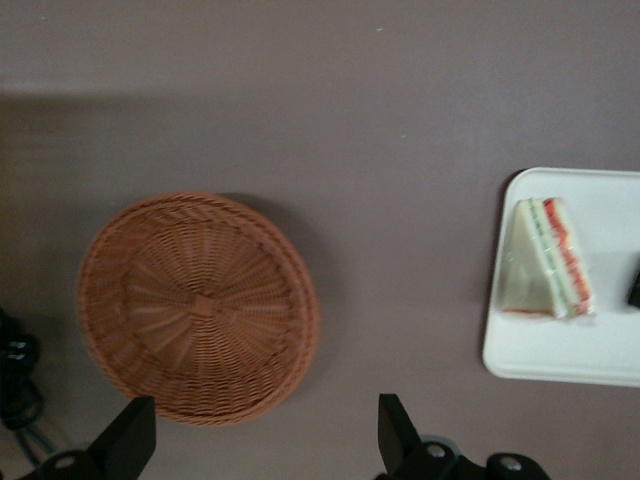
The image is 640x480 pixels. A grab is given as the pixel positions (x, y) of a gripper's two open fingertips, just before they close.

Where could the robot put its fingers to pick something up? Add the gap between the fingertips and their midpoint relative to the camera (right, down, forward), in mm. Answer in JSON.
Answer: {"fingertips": [[533, 317], [594, 277]], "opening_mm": 74, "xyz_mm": [257, 57, 412]}

